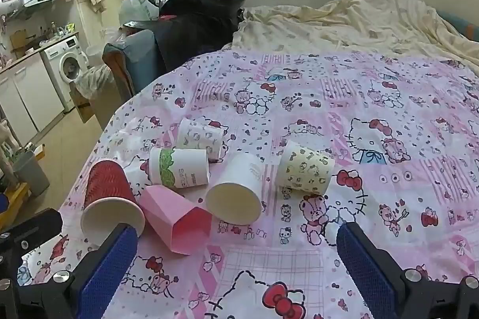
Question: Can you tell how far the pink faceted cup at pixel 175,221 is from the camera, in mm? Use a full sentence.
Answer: In camera coordinates, the pink faceted cup at pixel 175,221 has a depth of 257mm.

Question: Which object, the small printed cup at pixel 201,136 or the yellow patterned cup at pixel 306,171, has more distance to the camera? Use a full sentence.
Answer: Between the small printed cup at pixel 201,136 and the yellow patterned cup at pixel 306,171, the more distant from the lens is the small printed cup.

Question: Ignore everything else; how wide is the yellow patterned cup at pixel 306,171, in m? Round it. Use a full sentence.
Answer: To grasp the yellow patterned cup at pixel 306,171, the gripper must open about 0.07m.

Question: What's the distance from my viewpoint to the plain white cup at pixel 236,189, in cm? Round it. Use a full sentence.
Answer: Seen from the camera, the plain white cup at pixel 236,189 lies at a depth of 28cm.

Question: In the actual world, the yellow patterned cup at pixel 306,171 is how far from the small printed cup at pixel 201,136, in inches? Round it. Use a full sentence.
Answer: The small printed cup at pixel 201,136 lies at a distance from the yellow patterned cup at pixel 306,171 of about 7in.

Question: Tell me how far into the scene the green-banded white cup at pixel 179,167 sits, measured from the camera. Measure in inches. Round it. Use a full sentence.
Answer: The range from the camera to the green-banded white cup at pixel 179,167 is 13in.

